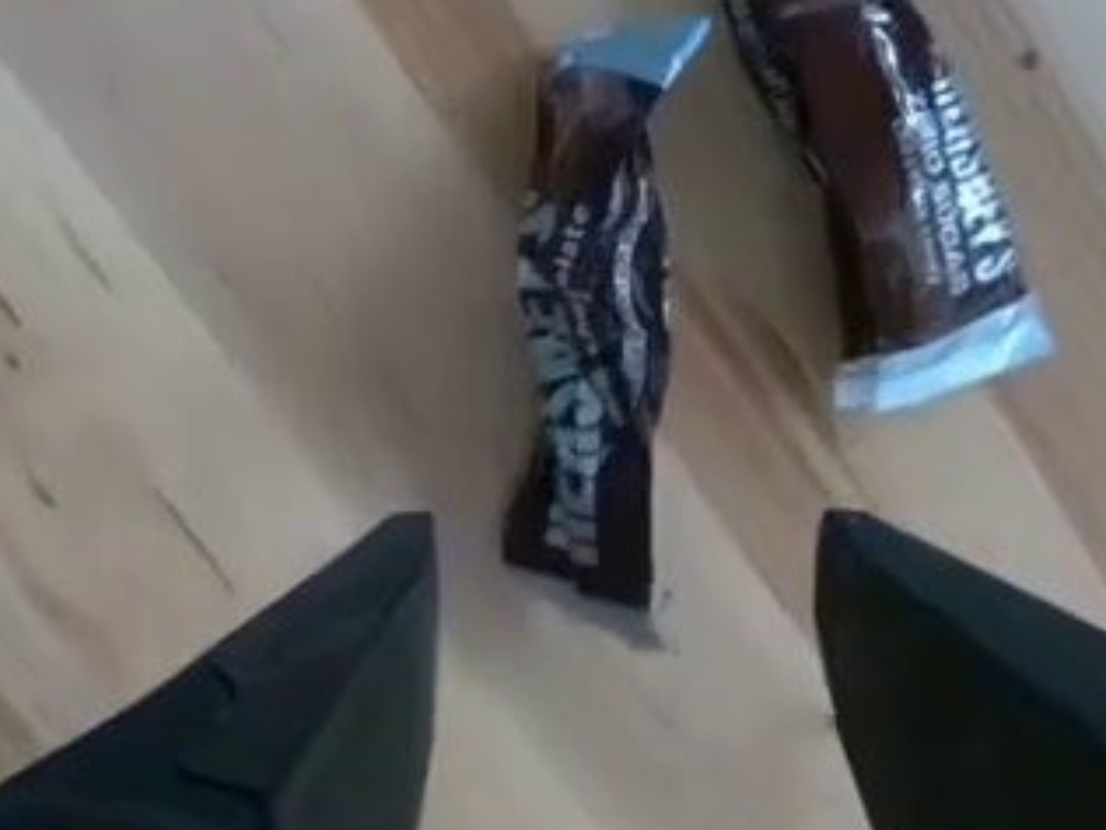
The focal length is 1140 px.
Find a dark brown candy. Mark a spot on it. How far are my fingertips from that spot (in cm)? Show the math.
Where the fingertips would meet: at (645, 558), depth ≈ 10.9 cm
Dark brown candy: at (596, 239), depth ≈ 15.0 cm
Forward = object depth - fingertip depth = 15.0 - 10.9 = 4.1 cm
Right of the fingertips ≈ -0.2 cm
Down from the fingertips ≈ -3.5 cm
Distance = √(forward² + right² + down²) = √(4.1² + (-0.2)² + (-3.5)²) = 5.4 cm
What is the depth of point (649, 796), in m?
0.180
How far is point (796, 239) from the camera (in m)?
0.166
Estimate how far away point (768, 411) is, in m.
0.170
